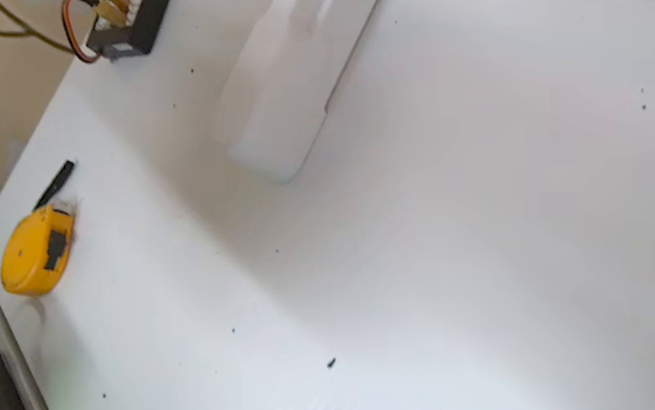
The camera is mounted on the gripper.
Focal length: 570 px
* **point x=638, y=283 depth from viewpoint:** 7.5 in
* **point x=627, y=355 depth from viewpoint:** 7.3 in
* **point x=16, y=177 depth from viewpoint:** 21.3 in
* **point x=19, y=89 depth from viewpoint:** 23.9 in
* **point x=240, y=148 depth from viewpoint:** 11.5 in
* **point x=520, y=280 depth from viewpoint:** 8.5 in
